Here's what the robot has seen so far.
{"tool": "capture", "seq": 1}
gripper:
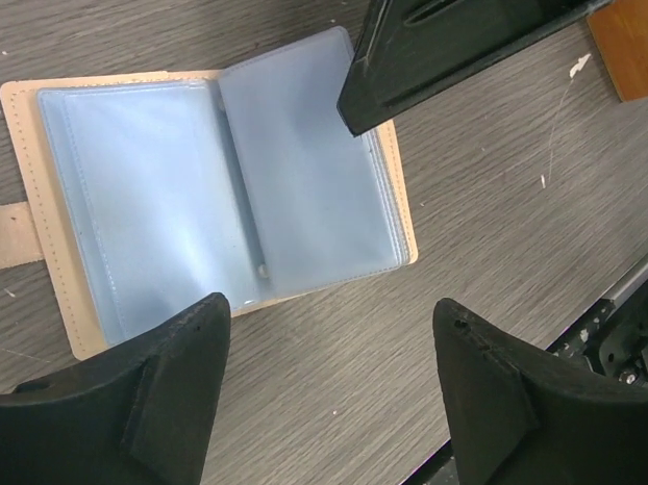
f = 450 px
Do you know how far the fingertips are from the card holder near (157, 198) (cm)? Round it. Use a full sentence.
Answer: The straight-line distance between the gripper tips and the card holder near (157, 198) is 8 centimetres.
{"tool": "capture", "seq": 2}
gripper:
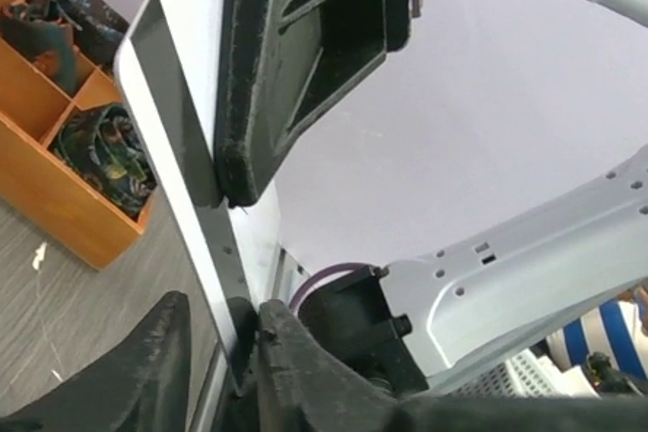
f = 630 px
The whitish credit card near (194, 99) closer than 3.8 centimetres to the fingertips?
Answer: No
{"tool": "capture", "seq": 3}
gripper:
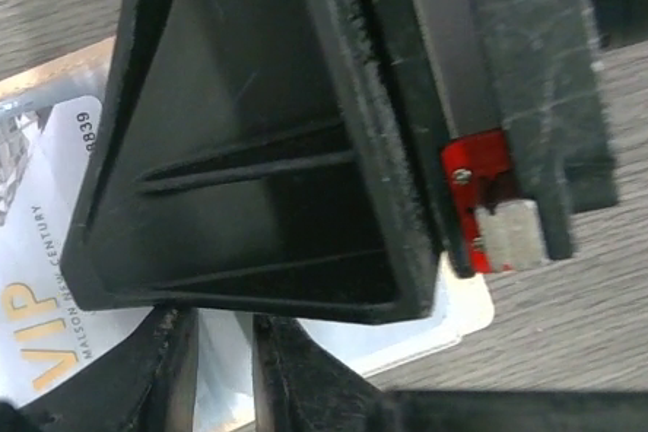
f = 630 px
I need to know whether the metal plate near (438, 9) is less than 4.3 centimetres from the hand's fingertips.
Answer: No
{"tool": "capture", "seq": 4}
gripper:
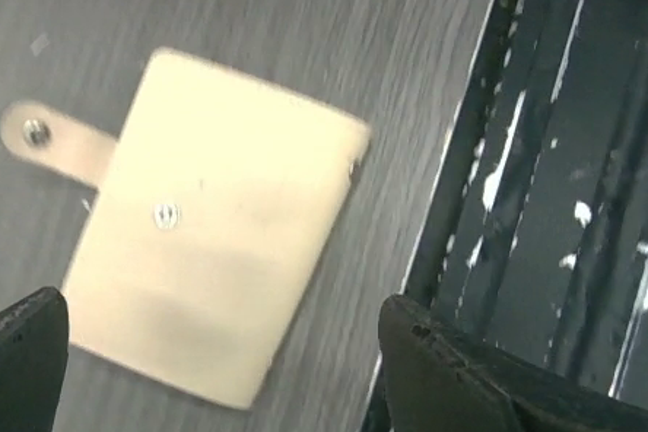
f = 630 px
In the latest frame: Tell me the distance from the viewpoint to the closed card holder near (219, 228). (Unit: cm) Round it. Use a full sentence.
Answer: From where the picture was taken, the closed card holder near (219, 228) is about 21 centimetres away.
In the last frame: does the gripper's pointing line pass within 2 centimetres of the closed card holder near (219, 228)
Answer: No
